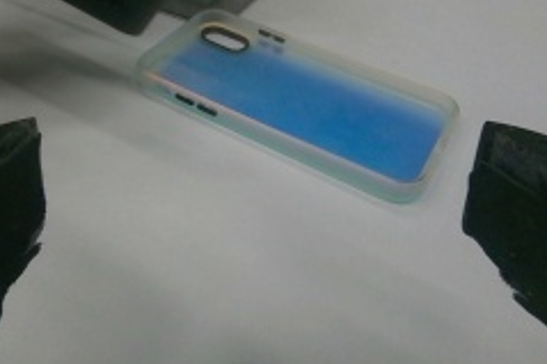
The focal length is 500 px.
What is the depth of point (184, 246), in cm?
18.3
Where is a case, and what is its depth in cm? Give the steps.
Position in the image: (360, 124)
Opposite edges: (158, 44), (436, 155)
Apparent span = √((436 - 158)² + (155 - 44)²) = 299 px
Actual span ≈ 15.1 cm
Depth = focal length · actual span / apparent span = 500 · 15.1 / 299 = 25.3 cm
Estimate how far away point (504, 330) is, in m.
0.160
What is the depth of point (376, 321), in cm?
16.2
